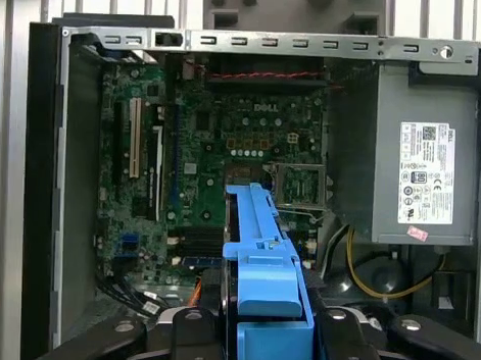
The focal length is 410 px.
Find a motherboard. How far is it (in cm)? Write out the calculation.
Location: (180, 139)
Edges: (101, 170), (326, 179)
Apparent span = √((326 − 101)² + (179 − 170)²) = 225 px
Real span ≈ 24.2 cm
Depth = focal length × real span / apparent span = 410 × 24.2 / 225 = 44.1 cm
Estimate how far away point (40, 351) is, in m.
0.29
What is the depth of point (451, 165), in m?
0.31
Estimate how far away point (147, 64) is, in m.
0.44
